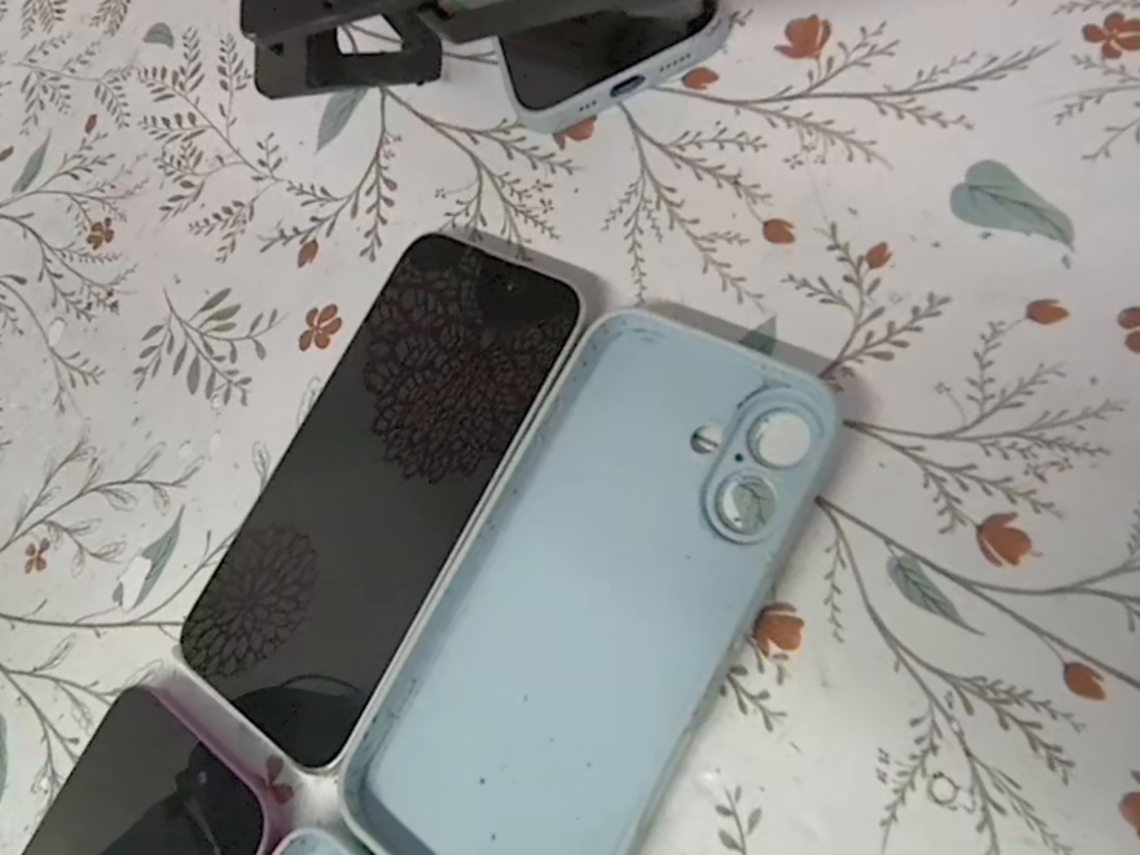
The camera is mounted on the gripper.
> Would a person facing the camera need to reach to their left to get the dark phone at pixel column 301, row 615?
no
> Poking the dark phone so it moves away from the image's vertical centre line: left or right side?
right
